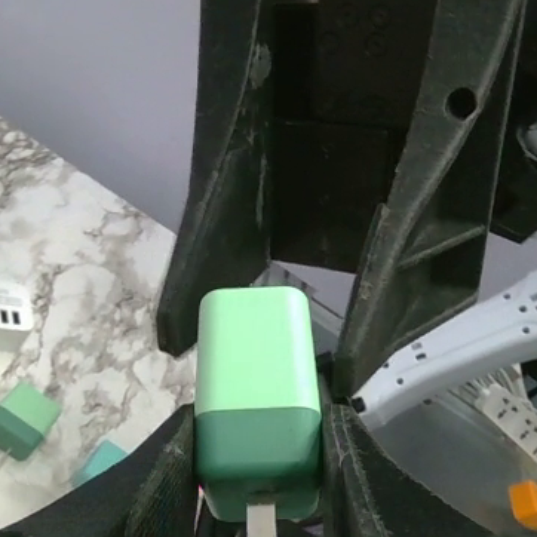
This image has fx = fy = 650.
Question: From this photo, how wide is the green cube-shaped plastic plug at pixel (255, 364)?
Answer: My estimate is 0.026 meters.

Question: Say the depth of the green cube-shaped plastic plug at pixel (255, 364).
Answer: Around 0.136 meters.

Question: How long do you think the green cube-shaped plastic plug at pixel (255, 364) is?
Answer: Around 0.053 meters long.

